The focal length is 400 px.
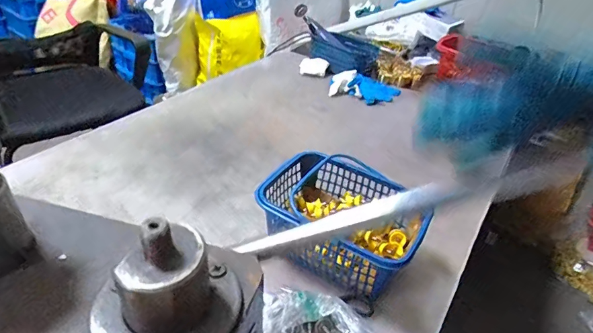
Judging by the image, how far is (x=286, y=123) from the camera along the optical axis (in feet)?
3.361

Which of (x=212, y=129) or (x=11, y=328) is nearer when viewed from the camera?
(x=11, y=328)

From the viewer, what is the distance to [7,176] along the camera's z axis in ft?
2.320

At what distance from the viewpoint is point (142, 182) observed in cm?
75.8

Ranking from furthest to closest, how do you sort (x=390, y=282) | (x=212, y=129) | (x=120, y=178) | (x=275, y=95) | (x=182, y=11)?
(x=182, y=11) > (x=275, y=95) > (x=212, y=129) > (x=120, y=178) > (x=390, y=282)

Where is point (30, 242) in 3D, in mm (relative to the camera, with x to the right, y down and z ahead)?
(-115, 33, 175)

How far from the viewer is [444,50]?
123.3cm

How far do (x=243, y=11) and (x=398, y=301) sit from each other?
135.1 centimetres

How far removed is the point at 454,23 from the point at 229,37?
86.6 cm

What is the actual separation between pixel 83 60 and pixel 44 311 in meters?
1.633

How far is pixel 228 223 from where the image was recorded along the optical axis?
0.698 m

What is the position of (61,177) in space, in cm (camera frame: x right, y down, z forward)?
(-42.6, 2.0, 73.2)

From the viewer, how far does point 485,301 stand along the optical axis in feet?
4.434

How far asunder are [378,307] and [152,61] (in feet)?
5.073

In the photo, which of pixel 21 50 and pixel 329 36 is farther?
pixel 21 50

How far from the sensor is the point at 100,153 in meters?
0.803

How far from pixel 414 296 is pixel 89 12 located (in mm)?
1959

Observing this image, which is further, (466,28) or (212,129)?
(466,28)

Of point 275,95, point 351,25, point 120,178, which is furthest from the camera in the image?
point 351,25

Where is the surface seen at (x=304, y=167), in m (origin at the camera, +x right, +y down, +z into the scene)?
(0.014, 0.002, 0.684)

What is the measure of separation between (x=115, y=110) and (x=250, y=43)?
64.4cm

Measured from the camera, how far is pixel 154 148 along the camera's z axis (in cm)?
83.1

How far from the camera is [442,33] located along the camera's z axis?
136.8 centimetres
